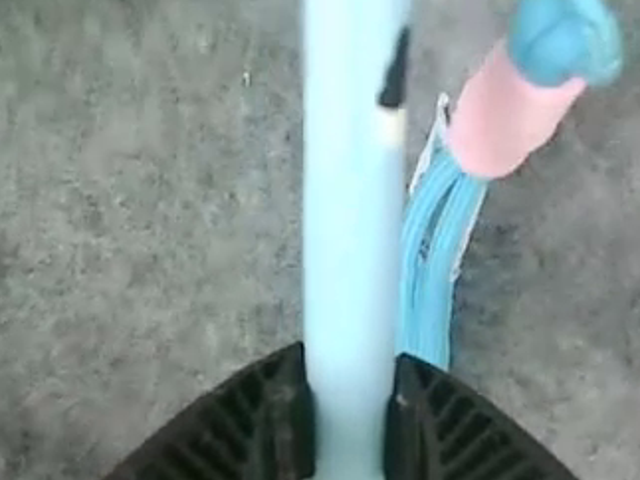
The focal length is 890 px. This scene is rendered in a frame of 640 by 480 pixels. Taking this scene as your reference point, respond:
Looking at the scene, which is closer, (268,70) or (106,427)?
(268,70)

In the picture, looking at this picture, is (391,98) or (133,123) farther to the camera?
(133,123)

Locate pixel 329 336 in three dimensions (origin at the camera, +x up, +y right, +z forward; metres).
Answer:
(-0.013, 0.001, 0.119)

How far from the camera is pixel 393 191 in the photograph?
0.363ft

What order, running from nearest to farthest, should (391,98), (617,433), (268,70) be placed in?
(391,98) → (268,70) → (617,433)

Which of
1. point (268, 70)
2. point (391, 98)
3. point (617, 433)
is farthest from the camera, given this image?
point (617, 433)

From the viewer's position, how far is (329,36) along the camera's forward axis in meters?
0.101

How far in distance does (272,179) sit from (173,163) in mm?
22

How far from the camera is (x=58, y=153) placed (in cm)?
20.4

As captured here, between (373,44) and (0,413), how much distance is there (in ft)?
0.530

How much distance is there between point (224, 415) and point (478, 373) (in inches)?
4.50

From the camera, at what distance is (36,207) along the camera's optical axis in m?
0.208

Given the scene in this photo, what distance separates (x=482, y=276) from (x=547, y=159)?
3.2 cm

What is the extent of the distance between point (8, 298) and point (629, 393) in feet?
0.493

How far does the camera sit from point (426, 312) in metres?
0.203

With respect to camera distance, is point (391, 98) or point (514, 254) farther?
point (514, 254)

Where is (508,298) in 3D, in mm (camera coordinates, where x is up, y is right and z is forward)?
(-14, 45, 211)

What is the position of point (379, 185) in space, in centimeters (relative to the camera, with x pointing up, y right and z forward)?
(0.7, 0.7, 10.9)

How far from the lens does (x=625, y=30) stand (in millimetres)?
190

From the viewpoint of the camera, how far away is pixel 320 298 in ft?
0.386

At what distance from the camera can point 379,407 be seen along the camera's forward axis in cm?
12.6

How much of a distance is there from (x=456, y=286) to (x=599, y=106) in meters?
0.053

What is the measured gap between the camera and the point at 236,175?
204 millimetres
